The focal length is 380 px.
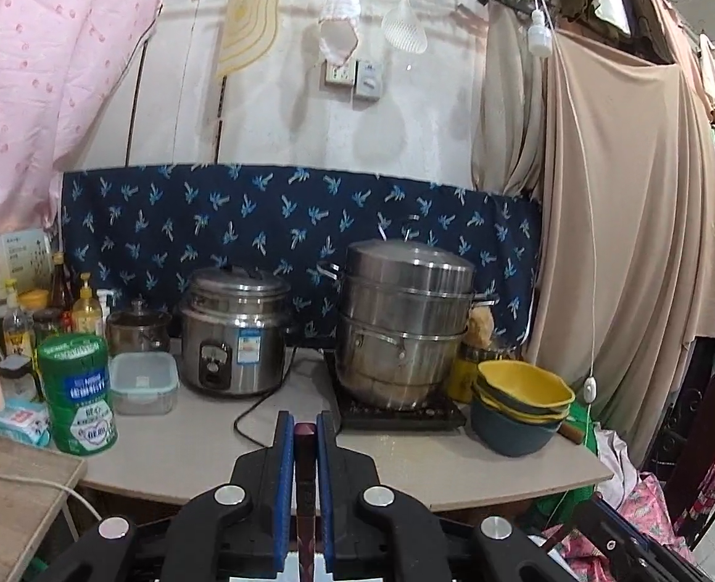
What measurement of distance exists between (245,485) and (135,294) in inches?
43.17

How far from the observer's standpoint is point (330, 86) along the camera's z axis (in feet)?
3.44

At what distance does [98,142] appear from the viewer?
920mm

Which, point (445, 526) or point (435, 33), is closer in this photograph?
point (445, 526)

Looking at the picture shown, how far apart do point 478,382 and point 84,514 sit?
85.4 cm

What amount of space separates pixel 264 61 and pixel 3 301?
1.00 m

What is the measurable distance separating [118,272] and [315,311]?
1.986ft

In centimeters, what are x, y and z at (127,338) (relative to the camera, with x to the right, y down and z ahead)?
(-57.0, 11.3, 81.6)

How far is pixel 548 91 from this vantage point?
96.8 centimetres

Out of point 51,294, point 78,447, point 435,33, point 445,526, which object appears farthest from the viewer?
point 435,33

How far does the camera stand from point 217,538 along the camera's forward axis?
58mm

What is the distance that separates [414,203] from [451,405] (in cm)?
55.4

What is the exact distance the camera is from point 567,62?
0.91 m

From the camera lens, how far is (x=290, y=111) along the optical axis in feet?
3.41

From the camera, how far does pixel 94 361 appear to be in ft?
1.56

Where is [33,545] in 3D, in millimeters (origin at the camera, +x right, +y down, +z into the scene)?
(-382, 305, 249)

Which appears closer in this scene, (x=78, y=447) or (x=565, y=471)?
(x=78, y=447)

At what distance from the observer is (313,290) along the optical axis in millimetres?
1059

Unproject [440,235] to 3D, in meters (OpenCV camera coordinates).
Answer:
(0.244, -0.164, 1.089)

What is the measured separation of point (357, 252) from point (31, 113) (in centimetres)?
85.8

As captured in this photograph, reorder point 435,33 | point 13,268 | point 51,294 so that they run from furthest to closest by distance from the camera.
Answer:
point 435,33
point 51,294
point 13,268

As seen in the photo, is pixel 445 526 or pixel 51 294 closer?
pixel 445 526

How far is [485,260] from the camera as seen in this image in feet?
3.58
